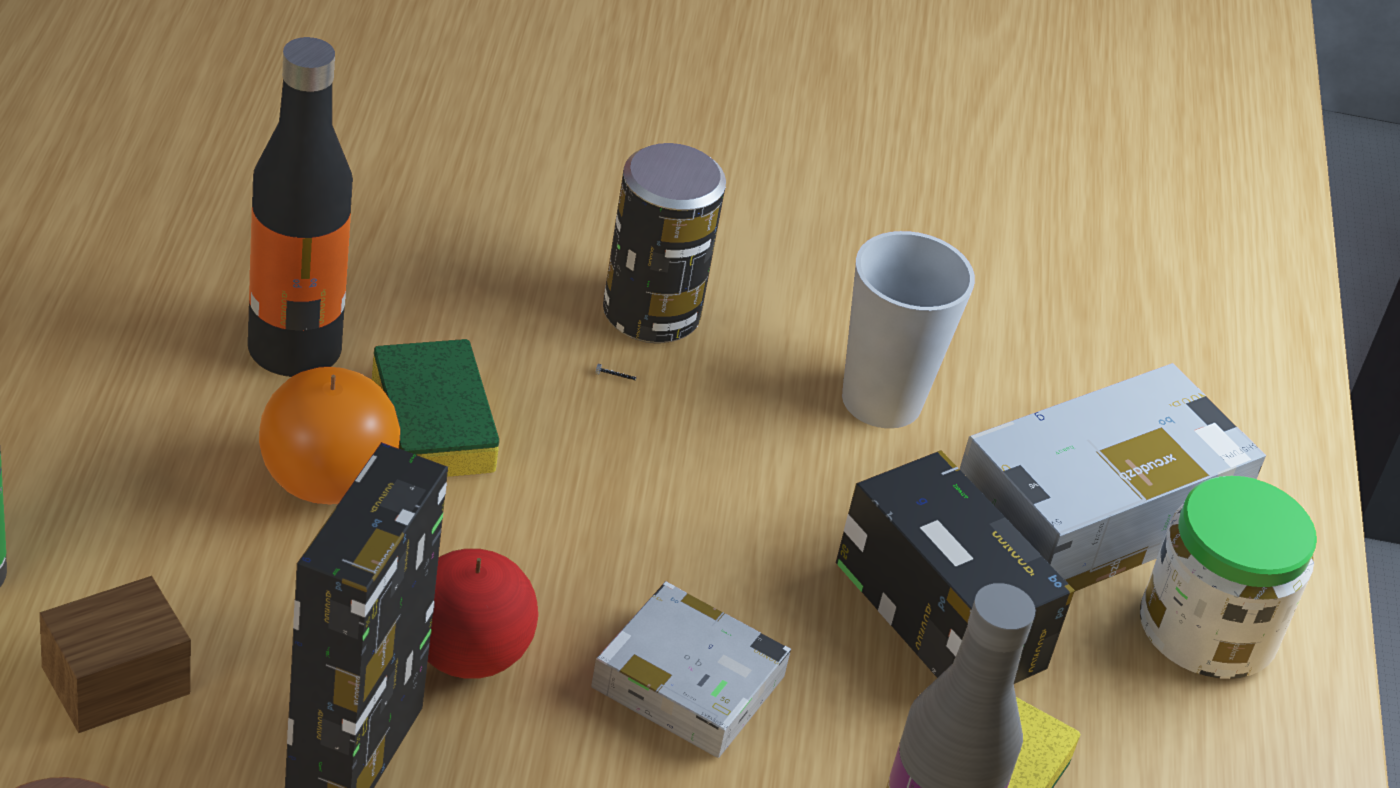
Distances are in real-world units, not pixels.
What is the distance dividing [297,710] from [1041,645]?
0.449 m

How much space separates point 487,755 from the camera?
1.465 m

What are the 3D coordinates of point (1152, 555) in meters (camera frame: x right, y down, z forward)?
(0.283, 0.101, 1.647)

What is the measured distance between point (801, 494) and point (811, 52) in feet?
1.572

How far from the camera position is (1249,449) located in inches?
64.71

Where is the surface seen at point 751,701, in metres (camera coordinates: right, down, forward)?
(0.029, 0.175, 1.493)

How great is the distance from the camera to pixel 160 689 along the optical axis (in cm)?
144.9

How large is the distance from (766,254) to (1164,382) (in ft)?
0.987

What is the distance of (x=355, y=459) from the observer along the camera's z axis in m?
1.542

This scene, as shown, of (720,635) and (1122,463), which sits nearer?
(720,635)

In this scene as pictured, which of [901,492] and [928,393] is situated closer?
[901,492]

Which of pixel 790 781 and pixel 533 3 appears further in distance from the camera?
pixel 533 3

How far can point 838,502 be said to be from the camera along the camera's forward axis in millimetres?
1651

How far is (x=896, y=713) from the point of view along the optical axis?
1530 mm

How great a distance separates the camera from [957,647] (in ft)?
5.003

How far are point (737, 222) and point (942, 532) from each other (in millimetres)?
378

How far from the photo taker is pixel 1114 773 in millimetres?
1520

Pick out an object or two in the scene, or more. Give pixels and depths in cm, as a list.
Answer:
- bottle [300,223]: 157.9 cm
- box [364,623]: 129.9 cm
